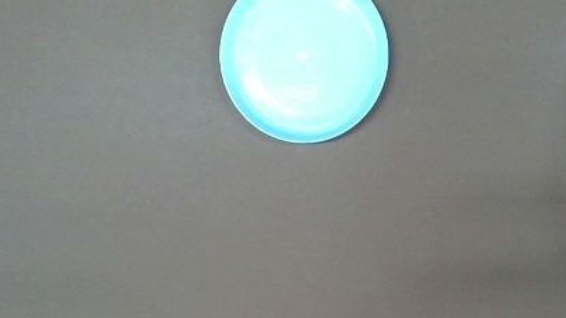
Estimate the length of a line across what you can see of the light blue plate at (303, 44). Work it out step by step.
Actual span ≈ 18.6 cm
Opposite edges: (219, 54), (388, 54)
Span in pixels = 388 - 219 = 169 px
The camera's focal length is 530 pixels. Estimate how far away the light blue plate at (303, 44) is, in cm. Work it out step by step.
Depth = focal length × actual span / span in pixels = 530 × 18.6 / 169 = 58.3 cm
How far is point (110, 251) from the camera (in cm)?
65.6
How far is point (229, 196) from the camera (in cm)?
63.2
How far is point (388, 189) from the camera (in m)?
0.618
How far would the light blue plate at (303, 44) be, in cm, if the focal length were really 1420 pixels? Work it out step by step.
Depth = focal length × actual span / span in pixels = 1420 × 18.6 / 169 = 156.3 cm
